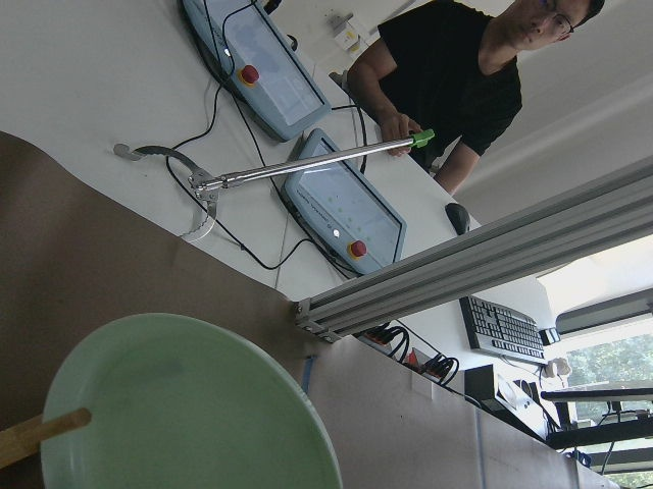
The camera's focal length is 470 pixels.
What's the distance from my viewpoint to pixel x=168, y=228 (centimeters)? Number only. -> 62.8
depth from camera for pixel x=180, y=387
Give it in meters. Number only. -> 0.257
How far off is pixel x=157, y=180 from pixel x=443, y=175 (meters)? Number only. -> 1.054
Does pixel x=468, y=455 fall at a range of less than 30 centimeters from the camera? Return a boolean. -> False
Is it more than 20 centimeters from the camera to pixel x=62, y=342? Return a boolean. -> True
